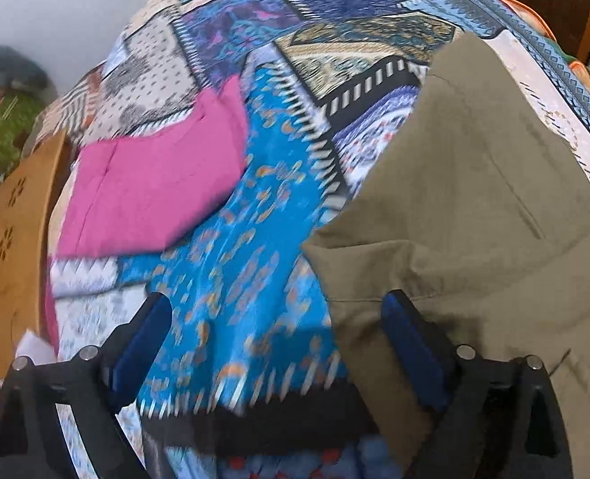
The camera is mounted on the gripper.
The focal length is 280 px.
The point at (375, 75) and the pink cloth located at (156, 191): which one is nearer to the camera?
The point at (375, 75) is nearer.
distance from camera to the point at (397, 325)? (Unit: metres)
Roughly 0.091 metres.
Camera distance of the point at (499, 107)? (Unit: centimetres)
It's about 10.2 centimetres away.
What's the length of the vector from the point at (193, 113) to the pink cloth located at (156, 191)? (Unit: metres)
roughly 0.103 metres
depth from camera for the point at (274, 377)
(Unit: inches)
Roughly 4.4 inches.
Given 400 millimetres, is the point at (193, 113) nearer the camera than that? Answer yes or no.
yes
